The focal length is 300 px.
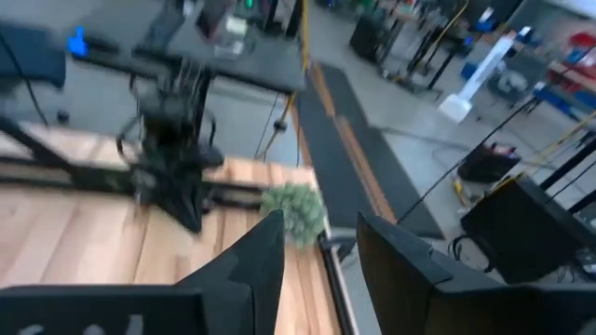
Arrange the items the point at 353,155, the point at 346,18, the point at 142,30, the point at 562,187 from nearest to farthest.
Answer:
the point at 142,30 → the point at 353,155 → the point at 562,187 → the point at 346,18

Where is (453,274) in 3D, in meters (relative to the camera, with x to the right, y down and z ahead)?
(0.033, 0.022, 0.063)

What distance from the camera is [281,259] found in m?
0.092

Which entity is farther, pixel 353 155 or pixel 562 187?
pixel 562 187

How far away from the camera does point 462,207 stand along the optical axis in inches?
110.30

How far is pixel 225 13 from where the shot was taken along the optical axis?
1.054 meters

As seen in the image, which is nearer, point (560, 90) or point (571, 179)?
point (571, 179)

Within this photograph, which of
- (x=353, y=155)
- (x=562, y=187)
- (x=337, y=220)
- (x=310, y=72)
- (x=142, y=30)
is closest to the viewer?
(x=142, y=30)

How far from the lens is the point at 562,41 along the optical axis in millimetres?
5012

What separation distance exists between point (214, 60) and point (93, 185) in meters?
0.541

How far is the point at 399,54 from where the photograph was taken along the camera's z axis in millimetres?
5482

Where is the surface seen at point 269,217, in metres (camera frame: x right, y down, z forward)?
(-0.008, 0.015, 0.097)

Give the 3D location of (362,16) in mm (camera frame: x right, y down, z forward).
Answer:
(1173, -2672, 5229)

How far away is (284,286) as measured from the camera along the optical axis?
0.631 m

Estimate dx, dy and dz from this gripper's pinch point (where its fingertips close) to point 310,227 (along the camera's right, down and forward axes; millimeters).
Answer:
(21, 103, 526)

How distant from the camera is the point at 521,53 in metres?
5.036

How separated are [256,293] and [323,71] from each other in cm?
442.5

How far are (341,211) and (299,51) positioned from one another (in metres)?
1.239

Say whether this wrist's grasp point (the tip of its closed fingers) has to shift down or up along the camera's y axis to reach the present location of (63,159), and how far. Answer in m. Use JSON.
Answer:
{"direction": "up", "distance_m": 0.038}

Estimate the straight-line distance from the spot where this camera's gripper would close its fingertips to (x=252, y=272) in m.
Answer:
0.051

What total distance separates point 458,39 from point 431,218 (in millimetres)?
3361

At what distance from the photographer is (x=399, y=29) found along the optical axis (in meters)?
5.097

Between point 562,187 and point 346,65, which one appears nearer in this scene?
point 562,187

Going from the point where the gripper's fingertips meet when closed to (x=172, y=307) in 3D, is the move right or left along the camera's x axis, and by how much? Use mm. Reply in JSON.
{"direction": "left", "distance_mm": 25}

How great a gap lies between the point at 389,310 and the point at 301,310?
579 millimetres

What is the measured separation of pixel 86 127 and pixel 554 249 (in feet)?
10.240

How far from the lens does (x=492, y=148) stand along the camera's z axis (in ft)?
10.093
